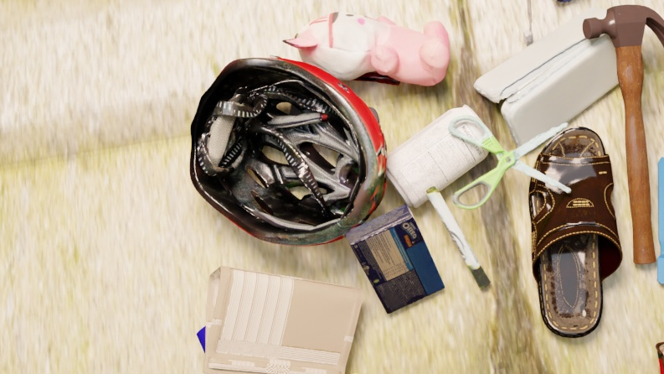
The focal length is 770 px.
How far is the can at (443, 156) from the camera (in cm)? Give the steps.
Edge pixels: (389, 180), (478, 116)
Actual size: about 14.1 cm
Size in the image = sqrt((478 - 389)^2 + (180 - 116)^2) = 110 px
Depth = focal length * actual size / size in the image = 770 * 14.1 / 110 = 98.7 cm
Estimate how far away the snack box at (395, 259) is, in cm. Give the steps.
Edge pixels: (375, 218), (416, 301)
Actual size: about 11.2 cm
Size in the image = sqrt((416 - 375)^2 + (301 - 218)^2) = 93 px
Depth = focal length * actual size / size in the image = 770 * 11.2 / 93 = 92.7 cm
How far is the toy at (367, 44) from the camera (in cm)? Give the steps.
Edge pixels: (284, 41), (450, 56)
Actual size: about 22.0 cm
Size in the image = sqrt((450 - 284)^2 + (56 - 41)^2) = 167 px
Depth = focal length * actual size / size in the image = 770 * 22.0 / 167 = 101.4 cm
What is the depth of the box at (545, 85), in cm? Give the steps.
Edge pixels: (475, 89), (605, 11)
Actual size: about 20.3 cm
Size in the image = sqrt((605 - 475)^2 + (89 - 11)^2) = 152 px
Depth = focal length * actual size / size in the image = 770 * 20.3 / 152 = 102.8 cm
